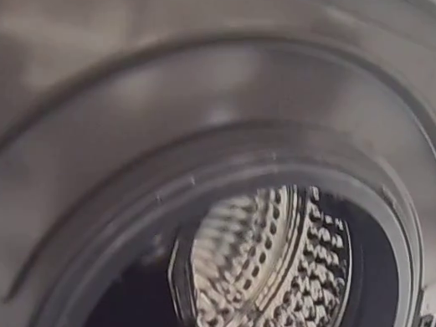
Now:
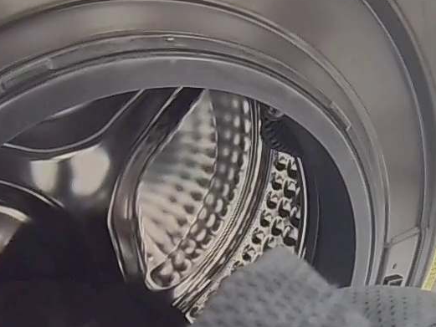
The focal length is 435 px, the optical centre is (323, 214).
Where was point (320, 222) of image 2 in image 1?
[364, 273]
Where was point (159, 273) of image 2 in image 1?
[206, 318]
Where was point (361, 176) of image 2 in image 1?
[402, 237]
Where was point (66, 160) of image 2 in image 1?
hidden
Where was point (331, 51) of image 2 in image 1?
[380, 147]
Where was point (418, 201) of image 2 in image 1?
out of view
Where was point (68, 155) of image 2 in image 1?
hidden
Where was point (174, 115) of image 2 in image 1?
hidden
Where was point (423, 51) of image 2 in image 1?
out of view
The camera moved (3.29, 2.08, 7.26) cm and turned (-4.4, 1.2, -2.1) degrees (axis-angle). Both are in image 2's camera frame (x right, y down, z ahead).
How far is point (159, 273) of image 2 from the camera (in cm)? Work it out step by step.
Same point in image 1: (206, 318)
Lens distortion: too large to triangulate
Depth by eye ≈ 55.3 cm
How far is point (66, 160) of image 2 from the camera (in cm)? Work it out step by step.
Same point in image 1: hidden, so can't triangulate
Depth by eye ≈ 40.9 cm
